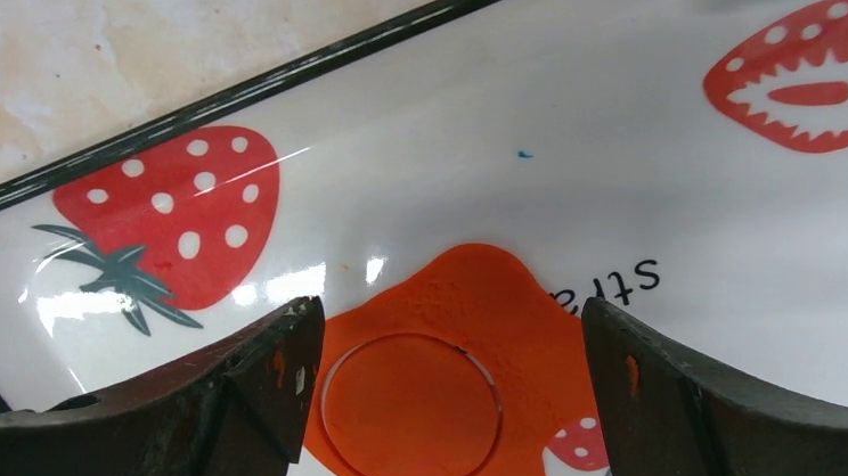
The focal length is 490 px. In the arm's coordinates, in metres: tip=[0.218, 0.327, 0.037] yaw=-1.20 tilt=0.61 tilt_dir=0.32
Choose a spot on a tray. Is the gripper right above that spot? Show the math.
Tray: pixel (635, 139)
Going straight down, the gripper lands at: (448, 283)
Error right in the image ≈ 0.060 m
Error up in the image ≈ 0.049 m
Image right, in the arm's axes = (cos(yaw), sin(yaw)) = (cos(-1.20), sin(-1.20)) = (0.362, -0.932)
Image up, in the arm's axes = (-sin(yaw), cos(yaw)) = (0.932, 0.362)
Move = error right × image right + error up × image up = 0.060 × (0.362, -0.932) + 0.049 × (0.932, 0.362) = (0.067, -0.038) m
Goal = tip + move = (0.218, 0.327) + (0.067, -0.038) = (0.285, 0.289) m
Length of the move = √(0.067² + (-0.038)²) = 0.077 m
Lined up (within 0.02 m)? 0.077 ≥ 0.02, so no
